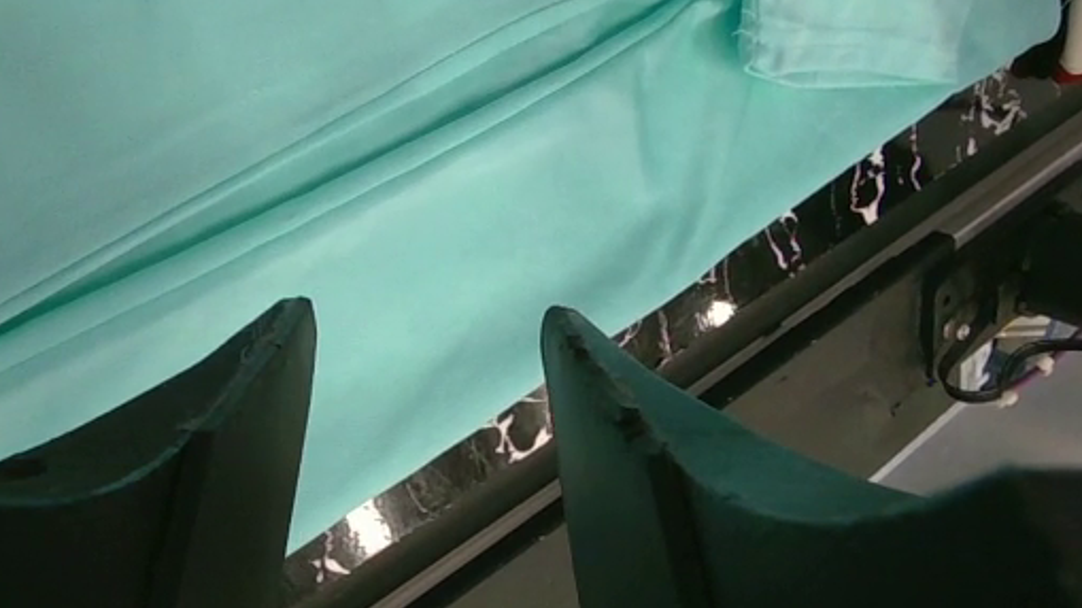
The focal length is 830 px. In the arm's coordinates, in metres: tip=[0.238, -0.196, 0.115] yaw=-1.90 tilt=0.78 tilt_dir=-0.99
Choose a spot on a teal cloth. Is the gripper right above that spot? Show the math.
Teal cloth: at (438, 18)
Where the gripper would land: (239, 193)
Gap right in the image ≈ 0.064 m
Gap up in the image ≈ 0.048 m
Image right, in the arm's axes = (cos(yaw), sin(yaw)) = (cos(-1.90), sin(-1.90)) = (-0.323, -0.946)
Image up, in the arm's axes = (-sin(yaw), cos(yaw)) = (0.946, -0.323)
Move = gap right × image right + gap up × image up = 0.064 × (-0.323, -0.946) + 0.048 × (0.946, -0.323) = (0.025, -0.076) m
Goal = tip + move = (0.238, -0.196) + (0.025, -0.076) = (0.263, -0.272) m
Length of the move = √(0.025² + (-0.076)²) = 0.080 m
Lined up (within 0.02 m)? 0.080 ≥ 0.02, so no
